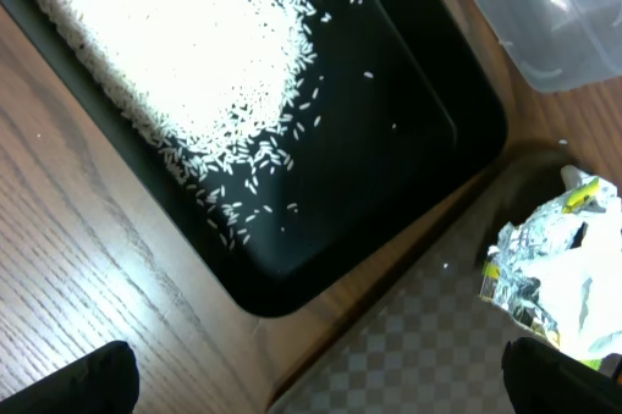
To be level with the shallow black tray located at (414, 145), the gripper must still advance eighteen centimetres.
Aligning the TCP with the shallow black tray located at (414, 145) requires a shift to the right.
